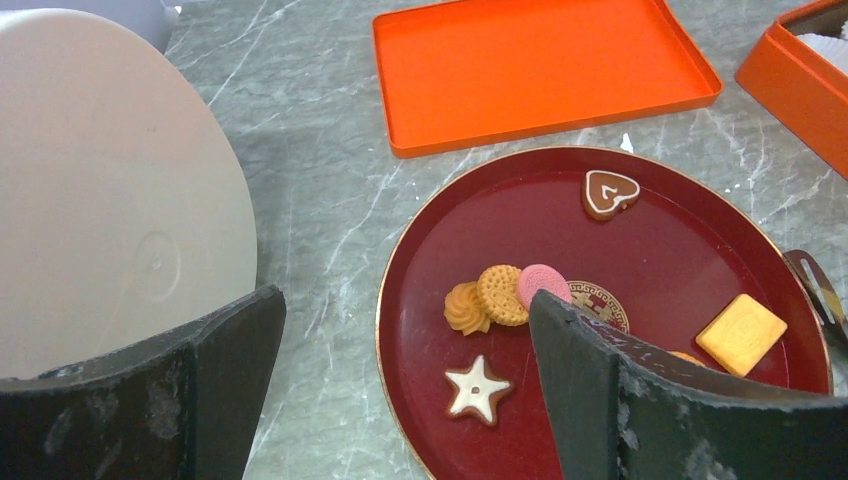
To get to the spot where the orange box at x=787, y=77 is, the plate at x=681, y=254 should go, by the camera's axes, 111mm to the right, 153mm up and 29mm forward.
direction to move the heart to reach the orange box at x=787, y=77, left or right: right
In image terms, the vertical direction the orange box at x=787, y=77 must move to reach the heart is down.
